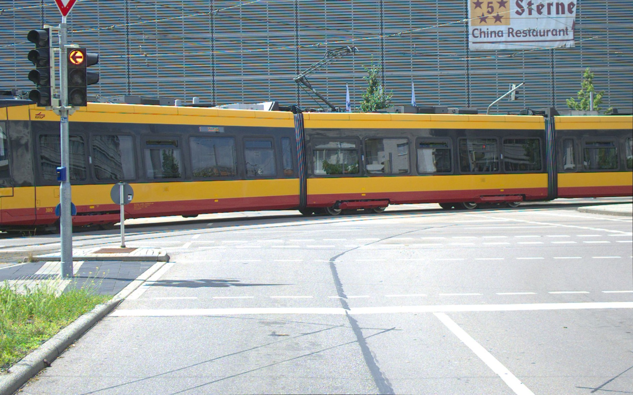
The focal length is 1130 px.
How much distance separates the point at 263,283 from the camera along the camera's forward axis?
50.2 feet

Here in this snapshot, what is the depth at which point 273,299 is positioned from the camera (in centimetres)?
1362

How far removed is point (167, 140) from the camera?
3416 cm

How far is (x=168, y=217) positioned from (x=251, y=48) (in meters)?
41.8

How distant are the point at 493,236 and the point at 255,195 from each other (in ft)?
34.3

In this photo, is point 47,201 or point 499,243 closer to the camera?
point 499,243

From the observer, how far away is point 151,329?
36.2 feet

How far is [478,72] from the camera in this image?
234 ft

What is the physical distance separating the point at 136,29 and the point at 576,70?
2784cm

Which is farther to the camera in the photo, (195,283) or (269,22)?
(269,22)

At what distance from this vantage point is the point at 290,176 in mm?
34848

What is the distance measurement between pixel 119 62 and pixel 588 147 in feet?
125

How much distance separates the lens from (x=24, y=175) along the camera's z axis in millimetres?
27060

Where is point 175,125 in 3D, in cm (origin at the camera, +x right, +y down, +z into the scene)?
(-382, -185, 3101)

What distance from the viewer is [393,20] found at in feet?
234

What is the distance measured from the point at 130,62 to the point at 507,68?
23849 mm

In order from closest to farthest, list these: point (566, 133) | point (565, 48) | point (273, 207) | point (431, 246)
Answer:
point (431, 246)
point (273, 207)
point (566, 133)
point (565, 48)

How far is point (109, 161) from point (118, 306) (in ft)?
56.9

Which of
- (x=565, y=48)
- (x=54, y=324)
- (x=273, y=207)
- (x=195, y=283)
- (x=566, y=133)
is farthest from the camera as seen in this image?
(x=565, y=48)

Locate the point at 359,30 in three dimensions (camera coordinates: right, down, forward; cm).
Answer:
(287, -1025, 7132)

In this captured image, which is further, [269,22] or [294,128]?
[269,22]

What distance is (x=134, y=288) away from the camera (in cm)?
1461

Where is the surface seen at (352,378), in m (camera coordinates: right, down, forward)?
(0.29, 1.41, 8.68)
